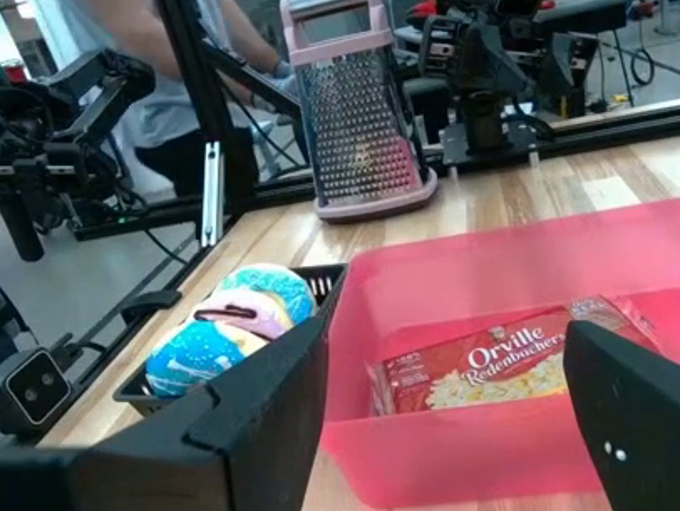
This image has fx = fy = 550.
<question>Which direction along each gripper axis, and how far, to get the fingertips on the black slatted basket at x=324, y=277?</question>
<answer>70 millimetres to the left, 113 millimetres down, 298 millimetres forward</answer>
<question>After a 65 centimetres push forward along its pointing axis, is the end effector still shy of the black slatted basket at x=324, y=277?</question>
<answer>no</answer>
